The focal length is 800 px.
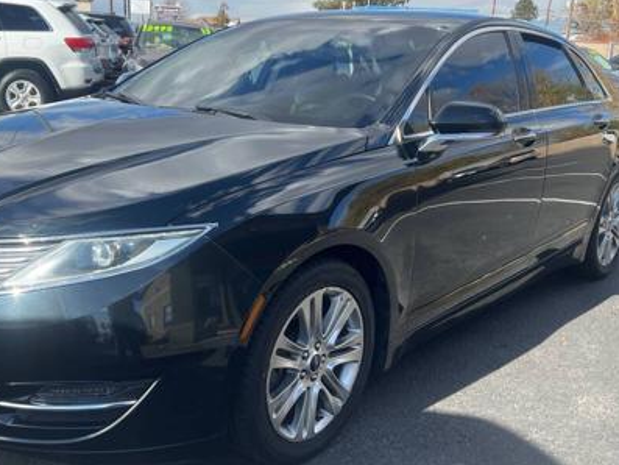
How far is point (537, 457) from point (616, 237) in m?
2.87

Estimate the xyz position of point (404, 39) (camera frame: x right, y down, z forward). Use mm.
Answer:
(438, -892, 3781)

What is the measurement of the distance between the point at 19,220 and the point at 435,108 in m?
1.90

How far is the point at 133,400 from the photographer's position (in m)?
2.37

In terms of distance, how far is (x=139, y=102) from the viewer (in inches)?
154

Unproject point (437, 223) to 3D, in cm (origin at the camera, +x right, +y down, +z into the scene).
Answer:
(54, -4, 343)

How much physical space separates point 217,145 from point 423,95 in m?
1.00

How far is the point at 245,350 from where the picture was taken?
8.36 ft

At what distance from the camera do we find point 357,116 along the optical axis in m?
3.37

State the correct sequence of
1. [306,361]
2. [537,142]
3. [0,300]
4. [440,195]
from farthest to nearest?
[537,142] > [440,195] > [306,361] > [0,300]

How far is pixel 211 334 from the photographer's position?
244 cm

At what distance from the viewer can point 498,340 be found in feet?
14.4

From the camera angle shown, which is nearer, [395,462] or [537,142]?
[395,462]

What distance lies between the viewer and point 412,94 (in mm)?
3436

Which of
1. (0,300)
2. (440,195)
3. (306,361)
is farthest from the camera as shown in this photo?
(440,195)

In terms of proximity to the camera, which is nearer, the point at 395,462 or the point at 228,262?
the point at 228,262

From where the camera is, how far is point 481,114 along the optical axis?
3.33 metres

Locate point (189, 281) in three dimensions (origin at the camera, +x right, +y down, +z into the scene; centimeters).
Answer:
(-36, 15, 239)

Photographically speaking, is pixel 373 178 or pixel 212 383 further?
pixel 373 178

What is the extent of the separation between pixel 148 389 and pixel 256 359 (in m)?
0.38

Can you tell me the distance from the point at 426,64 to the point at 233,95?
890mm

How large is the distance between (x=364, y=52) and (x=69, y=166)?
1.59m

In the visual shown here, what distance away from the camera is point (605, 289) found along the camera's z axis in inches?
214
